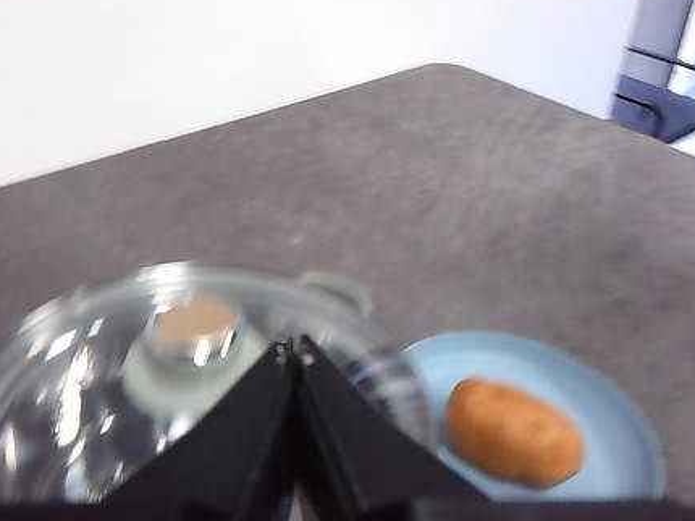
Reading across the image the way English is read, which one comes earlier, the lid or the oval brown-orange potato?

the lid

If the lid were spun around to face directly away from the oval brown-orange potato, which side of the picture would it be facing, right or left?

left

